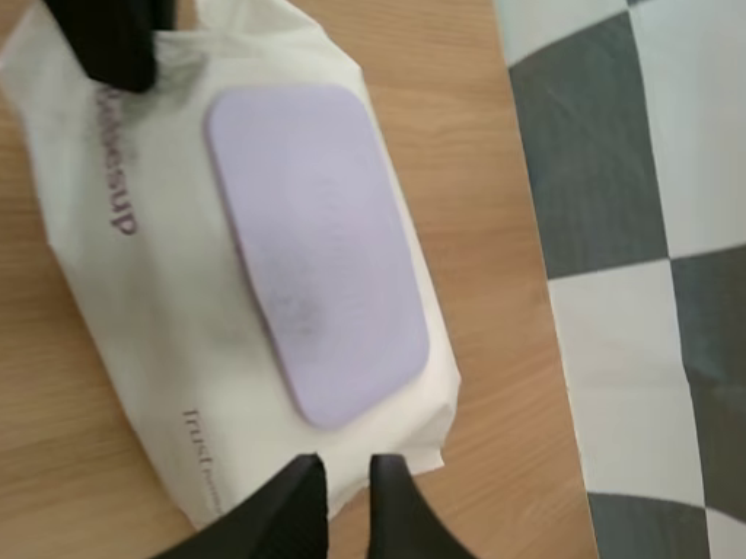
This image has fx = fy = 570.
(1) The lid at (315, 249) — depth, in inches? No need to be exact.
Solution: 8 in
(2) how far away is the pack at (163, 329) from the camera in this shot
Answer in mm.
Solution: 176 mm
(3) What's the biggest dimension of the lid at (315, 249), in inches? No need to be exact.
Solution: 5 in
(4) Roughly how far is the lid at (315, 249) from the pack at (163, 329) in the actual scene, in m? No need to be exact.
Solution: 0.05 m
